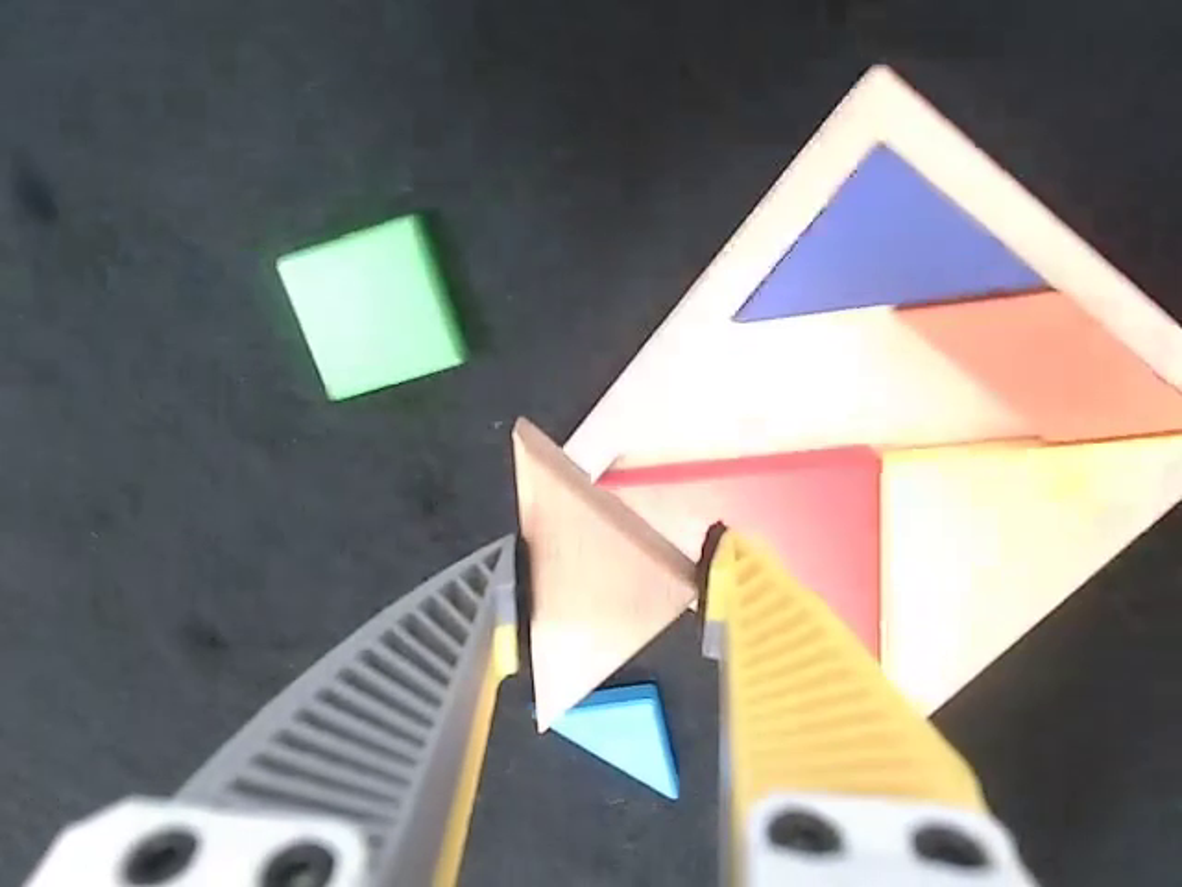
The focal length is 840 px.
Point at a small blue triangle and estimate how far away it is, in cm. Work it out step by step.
Position in the image: (619, 730)
Endpoints: (612, 766), (656, 687)
Span in the image = √((656 − 612)² + (766 − 687)²) = 90 px
Real span ≈ 2.6 cm
Depth = focal length × real span ÷ span in the image = 840 × 2.6 ÷ 90 = 24.3 cm
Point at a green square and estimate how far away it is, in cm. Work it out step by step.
Position in the image: (372, 305)
Endpoints: (348, 233), (398, 383)
Span in the image = √((398 − 348)² + (383 − 233)²) = 158 px
Real span ≈ 3.6 cm
Depth = focal length × real span ÷ span in the image = 840 × 3.6 ÷ 158 = 19.1 cm
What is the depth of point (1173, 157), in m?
0.177
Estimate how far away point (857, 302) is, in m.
0.189
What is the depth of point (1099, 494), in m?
0.200
